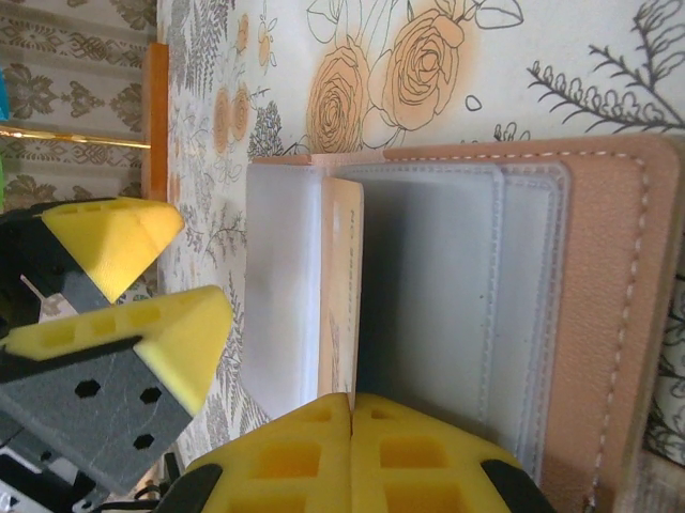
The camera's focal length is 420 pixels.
range delta the spot at (287, 322) minus the spot at (580, 386) - 9 centimetres
distance camera to the spot at (216, 292) - 15 centimetres
farther target (the spot at (554, 307), the spot at (385, 43)) - the spot at (385, 43)
